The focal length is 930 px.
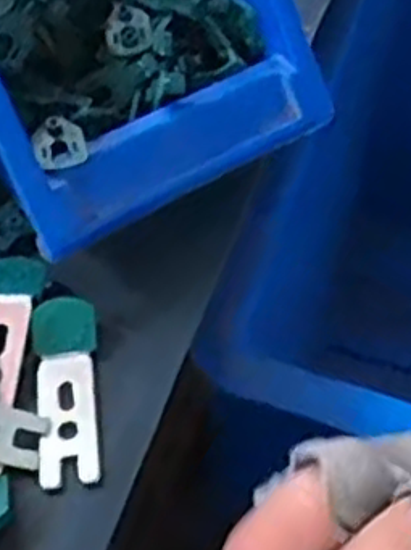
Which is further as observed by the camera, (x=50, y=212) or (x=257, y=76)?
(x=257, y=76)

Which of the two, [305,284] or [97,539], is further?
[305,284]

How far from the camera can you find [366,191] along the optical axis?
1.031m

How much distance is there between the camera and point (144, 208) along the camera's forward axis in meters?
0.392

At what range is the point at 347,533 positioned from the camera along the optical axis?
23.5 cm

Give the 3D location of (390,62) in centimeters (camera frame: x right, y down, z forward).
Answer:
(18.9, -21.7, 92.4)

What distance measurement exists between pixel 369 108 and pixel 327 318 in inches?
9.78

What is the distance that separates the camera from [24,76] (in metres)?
0.400

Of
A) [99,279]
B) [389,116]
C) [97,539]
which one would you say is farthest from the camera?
[389,116]

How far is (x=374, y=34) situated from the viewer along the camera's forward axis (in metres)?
0.896

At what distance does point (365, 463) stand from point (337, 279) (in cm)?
83.3

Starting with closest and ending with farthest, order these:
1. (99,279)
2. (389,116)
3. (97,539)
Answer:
(97,539) < (99,279) < (389,116)

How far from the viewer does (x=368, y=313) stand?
1085mm

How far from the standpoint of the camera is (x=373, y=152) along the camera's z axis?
1008 millimetres

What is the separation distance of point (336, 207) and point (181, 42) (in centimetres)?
63.1

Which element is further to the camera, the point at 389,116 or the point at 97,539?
the point at 389,116

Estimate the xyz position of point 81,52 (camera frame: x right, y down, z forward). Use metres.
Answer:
(-0.056, -0.100, 0.416)

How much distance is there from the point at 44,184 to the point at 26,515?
0.122 meters

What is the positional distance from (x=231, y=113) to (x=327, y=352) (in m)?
0.699

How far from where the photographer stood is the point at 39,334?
1.255ft

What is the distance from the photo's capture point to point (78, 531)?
34.5 centimetres

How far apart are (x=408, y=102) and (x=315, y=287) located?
0.237 m

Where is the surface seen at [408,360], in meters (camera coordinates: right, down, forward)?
(0.238, 0.100, 1.091)
